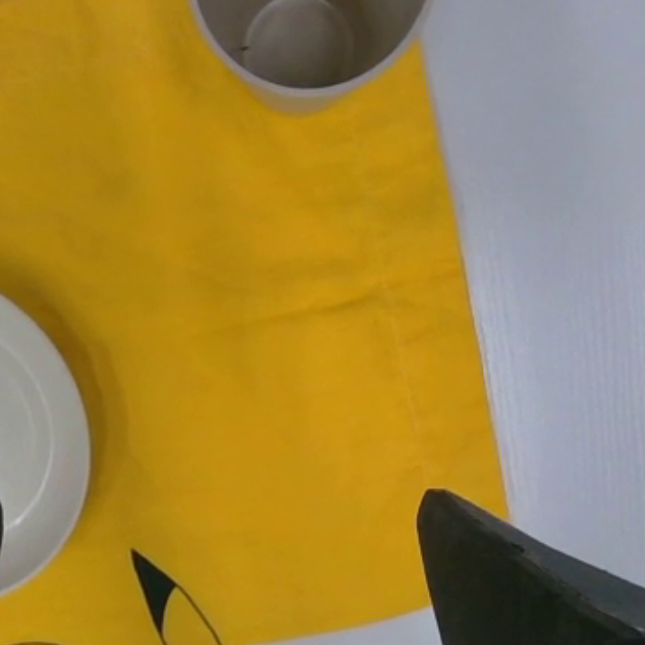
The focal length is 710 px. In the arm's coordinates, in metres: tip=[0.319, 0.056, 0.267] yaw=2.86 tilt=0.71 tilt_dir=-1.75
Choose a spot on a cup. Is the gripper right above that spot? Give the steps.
Cup: at (306, 35)
Going straight down, the gripper lands at: (252, 369)
Offset right in the image ≈ 0.026 m
Offset up in the image ≈ 0.173 m
Image right, in the arm's axes = (cos(yaw), sin(yaw)) = (cos(2.86), sin(2.86)) = (-0.961, 0.278)
Image up, in the arm's axes = (-sin(yaw), cos(yaw)) = (-0.278, -0.961)
Move = offset right × image right + offset up × image up = 0.026 × (-0.961, 0.278) + 0.173 × (-0.278, -0.961) = (-0.073, -0.159) m
Target = tip + move = (0.319, 0.056) + (-0.073, -0.159) = (0.246, -0.103) m
Length of the move = √((-0.073)² + (-0.159)²) = 0.175 m
Lined up (within 0.02 m)? 0.175 ≥ 0.02, so no
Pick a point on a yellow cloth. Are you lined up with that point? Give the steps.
Yellow cloth: at (238, 268)
Going straight down, the gripper lands at: (252, 369)
Offset right in the image ≈ -0.009 m
Offset up in the image ≈ 0.055 m
Image right, in the arm's axes = (cos(yaw), sin(yaw)) = (cos(2.86), sin(2.86)) = (-0.961, 0.278)
Image up, in the arm's axes = (-sin(yaw), cos(yaw)) = (-0.278, -0.961)
Move = offset right × image right + offset up × image up = -0.009 × (-0.961, 0.278) + 0.055 × (-0.278, -0.961) = (-0.007, -0.055) m
Target = tip + move = (0.319, 0.056) + (-0.007, -0.055) = (0.312, 0.001) m
Length of the move = √((-0.007)² + (-0.055)²) = 0.055 m
Lined up (within 0.02 m)? 0.055 ≥ 0.02, so no
